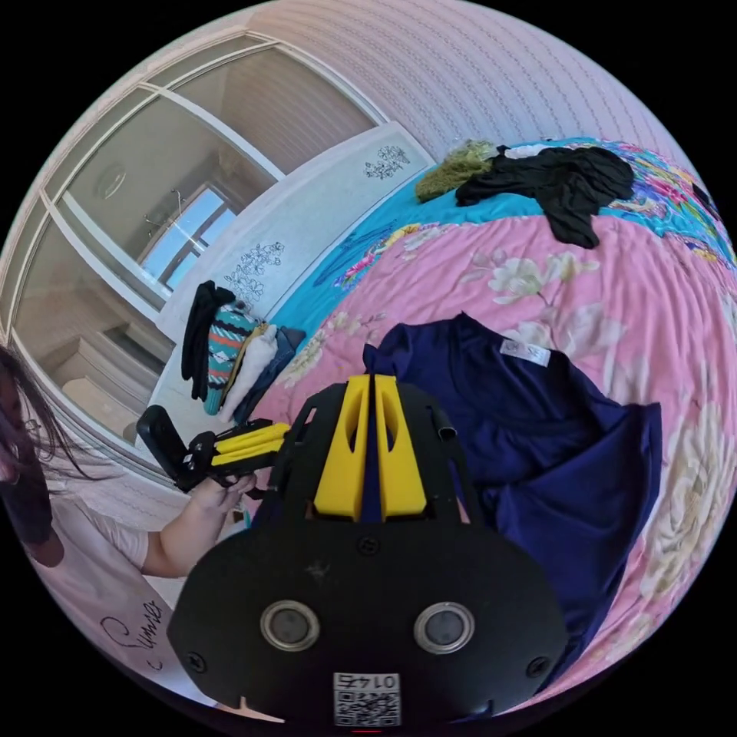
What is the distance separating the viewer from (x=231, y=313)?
1.829 feet

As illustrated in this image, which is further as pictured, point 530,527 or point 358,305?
point 358,305

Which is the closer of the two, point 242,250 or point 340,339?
point 340,339

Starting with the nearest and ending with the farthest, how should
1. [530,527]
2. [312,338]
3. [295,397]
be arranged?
1. [530,527]
2. [295,397]
3. [312,338]

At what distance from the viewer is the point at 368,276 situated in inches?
25.03

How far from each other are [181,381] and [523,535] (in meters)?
1.584

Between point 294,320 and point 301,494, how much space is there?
0.920 metres

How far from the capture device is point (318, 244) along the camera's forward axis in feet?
3.426

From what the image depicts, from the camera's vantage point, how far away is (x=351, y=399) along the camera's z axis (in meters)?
0.100

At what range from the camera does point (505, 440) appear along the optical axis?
0.635ft

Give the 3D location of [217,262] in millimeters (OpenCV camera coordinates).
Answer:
(-774, -583, 842)

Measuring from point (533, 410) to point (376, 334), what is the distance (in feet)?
1.019

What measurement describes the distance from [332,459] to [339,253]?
1.176m

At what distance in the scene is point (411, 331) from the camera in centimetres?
33.5

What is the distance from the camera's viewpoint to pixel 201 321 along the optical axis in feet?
1.666

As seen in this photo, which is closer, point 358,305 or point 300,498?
point 300,498

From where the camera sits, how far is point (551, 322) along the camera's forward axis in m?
0.214

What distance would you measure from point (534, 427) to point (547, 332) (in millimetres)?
126

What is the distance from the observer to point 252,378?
63.4 cm

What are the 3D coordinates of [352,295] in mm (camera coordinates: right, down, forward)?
(-53, -251, 632)

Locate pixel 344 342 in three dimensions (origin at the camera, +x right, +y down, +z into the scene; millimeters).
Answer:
(-60, -81, 500)

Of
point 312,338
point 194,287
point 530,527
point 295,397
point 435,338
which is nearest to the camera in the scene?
point 530,527

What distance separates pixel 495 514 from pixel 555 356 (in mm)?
184
